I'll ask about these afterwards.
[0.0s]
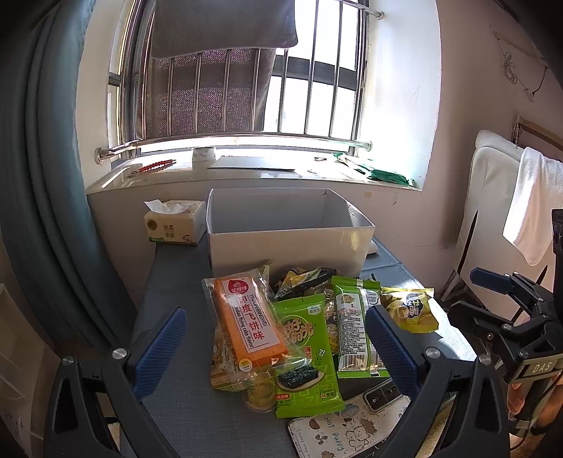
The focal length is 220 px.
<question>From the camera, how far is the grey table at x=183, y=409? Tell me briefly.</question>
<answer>Roughly 18.6 cm.</answer>
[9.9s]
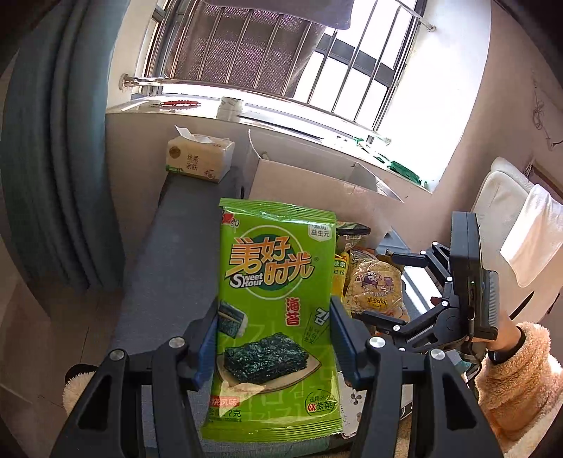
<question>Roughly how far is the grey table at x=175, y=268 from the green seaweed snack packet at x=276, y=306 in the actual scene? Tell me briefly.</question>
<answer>roughly 19.2 cm</answer>
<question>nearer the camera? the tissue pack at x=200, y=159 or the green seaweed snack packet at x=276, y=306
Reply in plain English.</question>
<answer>The green seaweed snack packet, by the look of it.</answer>
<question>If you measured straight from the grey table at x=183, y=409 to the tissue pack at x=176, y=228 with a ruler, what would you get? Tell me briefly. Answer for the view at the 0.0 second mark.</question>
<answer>37.0 cm or so.</answer>
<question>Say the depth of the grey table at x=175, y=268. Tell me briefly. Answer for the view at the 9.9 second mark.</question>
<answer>Depth: 24.6 cm.</answer>
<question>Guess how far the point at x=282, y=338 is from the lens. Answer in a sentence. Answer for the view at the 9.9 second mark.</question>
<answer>It's about 9.7 cm away.</answer>
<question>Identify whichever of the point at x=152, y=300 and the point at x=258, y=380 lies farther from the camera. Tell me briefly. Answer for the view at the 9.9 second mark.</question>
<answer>The point at x=152, y=300, I'd say.</answer>
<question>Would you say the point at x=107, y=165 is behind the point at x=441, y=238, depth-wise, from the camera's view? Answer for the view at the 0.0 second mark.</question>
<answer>no</answer>
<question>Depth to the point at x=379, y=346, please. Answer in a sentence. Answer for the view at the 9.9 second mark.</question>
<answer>That's 7.3 cm.</answer>
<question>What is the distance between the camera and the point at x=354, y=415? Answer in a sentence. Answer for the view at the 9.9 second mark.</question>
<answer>The camera is 15.4 cm from the point at x=354, y=415.</answer>
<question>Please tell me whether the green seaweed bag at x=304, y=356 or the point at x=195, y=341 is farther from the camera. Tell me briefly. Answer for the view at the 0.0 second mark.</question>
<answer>The point at x=195, y=341, by depth.</answer>
